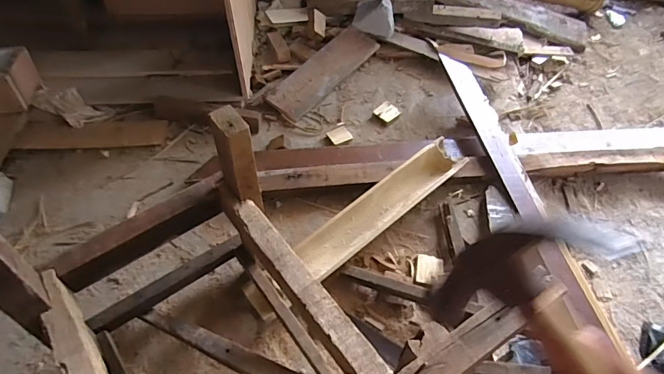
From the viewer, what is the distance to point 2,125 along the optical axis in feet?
3.588

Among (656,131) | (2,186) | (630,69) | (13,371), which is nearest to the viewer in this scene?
(13,371)

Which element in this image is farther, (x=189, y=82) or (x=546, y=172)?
(x=189, y=82)

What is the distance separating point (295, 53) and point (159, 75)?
16.42 inches

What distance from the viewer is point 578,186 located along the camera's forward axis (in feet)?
3.581

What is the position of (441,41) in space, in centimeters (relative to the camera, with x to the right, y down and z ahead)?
(35.9, -47.5, 138.5)

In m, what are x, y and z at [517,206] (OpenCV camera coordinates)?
(0.427, 0.046, 0.975)

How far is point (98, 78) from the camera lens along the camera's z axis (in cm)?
122.5

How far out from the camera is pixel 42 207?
39.87 inches

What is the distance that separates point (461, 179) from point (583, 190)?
337 millimetres

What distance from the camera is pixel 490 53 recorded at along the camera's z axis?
1.354 meters

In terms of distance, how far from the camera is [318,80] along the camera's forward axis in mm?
1252

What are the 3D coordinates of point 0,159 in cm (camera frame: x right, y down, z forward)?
(-81.1, -6.6, 103.6)

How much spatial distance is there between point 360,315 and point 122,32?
113.6 centimetres

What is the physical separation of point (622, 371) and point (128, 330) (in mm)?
826

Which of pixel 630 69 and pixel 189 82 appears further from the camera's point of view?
pixel 630 69

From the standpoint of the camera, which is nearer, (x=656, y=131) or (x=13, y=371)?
(x=13, y=371)

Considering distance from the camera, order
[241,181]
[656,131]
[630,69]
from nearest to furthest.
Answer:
[241,181] < [656,131] < [630,69]

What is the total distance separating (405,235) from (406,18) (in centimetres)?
80.4

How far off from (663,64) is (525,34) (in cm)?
46.1

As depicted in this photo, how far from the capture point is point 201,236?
0.962 meters

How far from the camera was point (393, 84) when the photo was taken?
130.2 cm

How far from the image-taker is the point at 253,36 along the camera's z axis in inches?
54.28
